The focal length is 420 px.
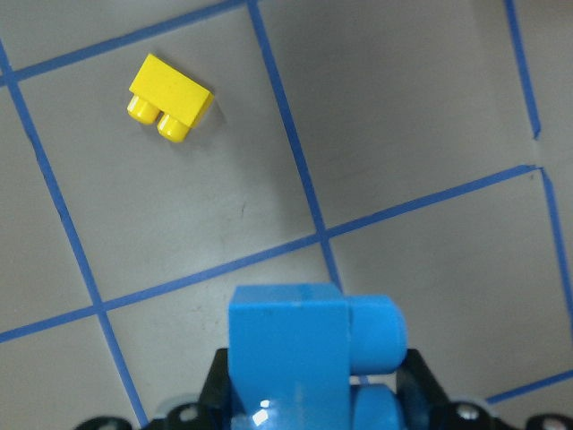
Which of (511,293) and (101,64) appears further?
(511,293)

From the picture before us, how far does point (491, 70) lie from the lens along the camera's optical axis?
38.7 centimetres

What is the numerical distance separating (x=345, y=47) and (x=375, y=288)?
22.9 cm

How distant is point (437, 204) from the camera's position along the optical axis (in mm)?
402

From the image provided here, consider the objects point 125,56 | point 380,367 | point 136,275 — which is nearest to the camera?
point 380,367

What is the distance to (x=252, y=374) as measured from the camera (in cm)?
13.0

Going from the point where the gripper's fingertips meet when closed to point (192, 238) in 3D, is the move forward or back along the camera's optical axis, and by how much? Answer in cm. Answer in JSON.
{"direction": "forward", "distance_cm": 23.5}

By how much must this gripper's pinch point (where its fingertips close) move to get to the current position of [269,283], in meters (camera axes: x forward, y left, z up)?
(0.244, 0.032, -0.008)

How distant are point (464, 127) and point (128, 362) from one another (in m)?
0.396

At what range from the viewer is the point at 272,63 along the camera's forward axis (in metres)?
0.383

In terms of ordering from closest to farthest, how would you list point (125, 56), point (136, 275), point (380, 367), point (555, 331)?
point (380, 367)
point (125, 56)
point (136, 275)
point (555, 331)

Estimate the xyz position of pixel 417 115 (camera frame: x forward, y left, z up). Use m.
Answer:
(0.390, -0.121, 0.095)

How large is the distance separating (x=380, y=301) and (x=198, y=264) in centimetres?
28.1

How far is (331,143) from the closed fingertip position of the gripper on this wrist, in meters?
0.263

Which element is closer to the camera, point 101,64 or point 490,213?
point 101,64

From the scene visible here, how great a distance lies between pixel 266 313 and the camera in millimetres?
130

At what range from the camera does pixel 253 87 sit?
1.248ft

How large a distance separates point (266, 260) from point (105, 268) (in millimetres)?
153

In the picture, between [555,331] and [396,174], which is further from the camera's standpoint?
[555,331]

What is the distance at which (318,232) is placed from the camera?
402 millimetres

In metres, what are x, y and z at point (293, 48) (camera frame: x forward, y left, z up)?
(0.376, -0.004, 0.152)

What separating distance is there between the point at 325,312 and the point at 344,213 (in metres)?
0.273

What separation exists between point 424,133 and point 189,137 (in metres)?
0.220

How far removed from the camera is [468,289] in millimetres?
414

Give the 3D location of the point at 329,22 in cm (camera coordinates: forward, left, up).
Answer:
(37.5, -3.7, 17.5)

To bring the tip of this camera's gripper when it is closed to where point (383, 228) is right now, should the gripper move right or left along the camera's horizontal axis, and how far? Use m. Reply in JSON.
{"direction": "right", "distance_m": 0.080}

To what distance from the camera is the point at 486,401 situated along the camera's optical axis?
434 millimetres
